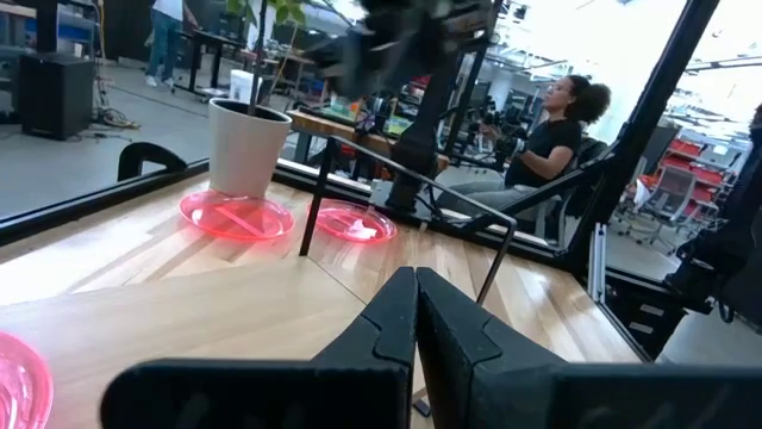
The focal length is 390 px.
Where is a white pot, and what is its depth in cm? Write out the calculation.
Position in the image: (247, 136)
Opposite edges: (212, 143), (277, 158)
Span in the image = √((277 − 212)² + (158 − 143)²) = 67 px
Actual span ≈ 10.2 cm
Depth = focal length × actual span ÷ span in the image = 390 × 10.2 ÷ 67 = 59.4 cm
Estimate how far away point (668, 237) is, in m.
4.676
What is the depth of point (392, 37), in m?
0.335
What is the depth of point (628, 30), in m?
4.178
